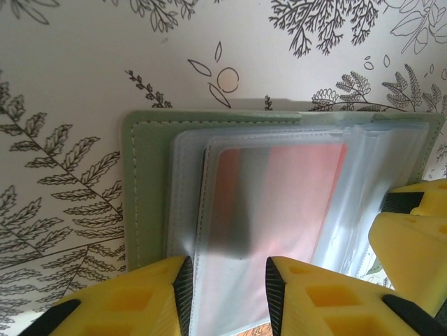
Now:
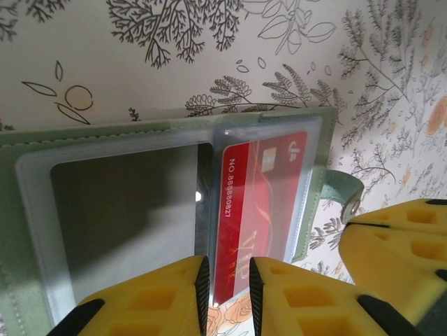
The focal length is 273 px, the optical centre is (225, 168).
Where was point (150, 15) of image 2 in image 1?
[304, 2]
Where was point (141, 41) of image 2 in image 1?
[291, 28]
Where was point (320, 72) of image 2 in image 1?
[436, 76]
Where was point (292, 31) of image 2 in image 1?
[423, 29]
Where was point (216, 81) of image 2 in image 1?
[343, 76]
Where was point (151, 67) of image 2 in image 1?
[292, 56]
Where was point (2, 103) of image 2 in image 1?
[168, 79]
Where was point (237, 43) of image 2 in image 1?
[370, 38]
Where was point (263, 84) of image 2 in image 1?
[382, 83]
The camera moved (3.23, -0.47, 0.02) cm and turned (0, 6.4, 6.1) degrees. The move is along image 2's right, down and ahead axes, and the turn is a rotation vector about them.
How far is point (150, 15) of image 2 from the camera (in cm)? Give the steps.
In image 1: (304, 2)
Lens distortion: small
With the camera's turn undone = (304, 2) rotated by (0, -6.4, -6.1) degrees = (254, 0)
Shift in x = 254 − 150 = 104 px
Pixels from centre = 254 − 225 = 29 px
Depth = (focal length × move right − pixels from centre × move ahead) / shift = (273 × 3.23 − 29 × 0.02) / 104 = (881.79 − 0.58) / 104 = 881.21 / 104 = 8.5 cm
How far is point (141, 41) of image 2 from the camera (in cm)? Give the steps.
In image 1: (291, 28)
Lens distortion: small
With the camera's turn undone = (291, 28) rotated by (0, -6.4, -6.1) degrees = (245, 26)
Shift in x = 245 − 141 = 104 px
Pixels from centre = 245 − 225 = 20 px
Depth = (focal length × move right − pixels from centre × move ahead) / shift = (273 × 3.23 − 20 × 0.02) / 104 = (881.79 − 0.4) / 104 = 881.39 / 104 = 8.5 cm
